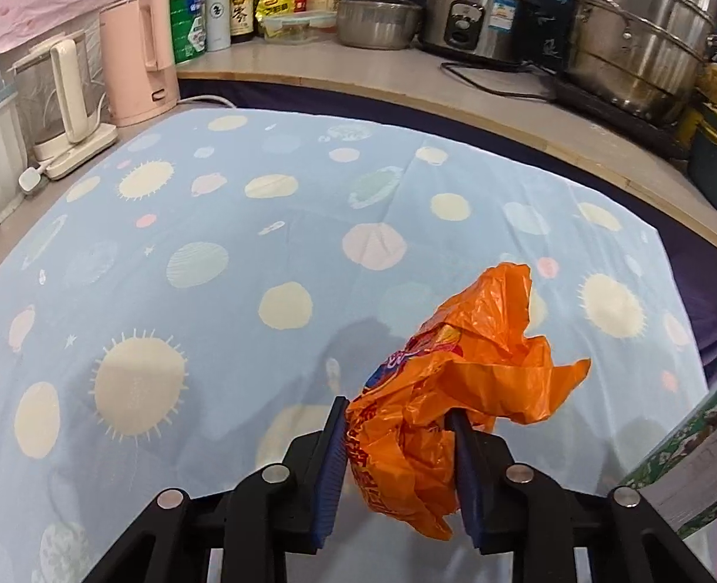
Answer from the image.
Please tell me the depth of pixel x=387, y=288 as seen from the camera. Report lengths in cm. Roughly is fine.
Pixel x=387, y=288 sits about 23 cm away.
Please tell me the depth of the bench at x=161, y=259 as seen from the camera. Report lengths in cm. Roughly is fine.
The depth is 24 cm.
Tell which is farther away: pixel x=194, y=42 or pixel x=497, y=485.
The farther one is pixel x=194, y=42.
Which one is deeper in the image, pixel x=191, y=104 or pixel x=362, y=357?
Pixel x=191, y=104 is the more distant one.
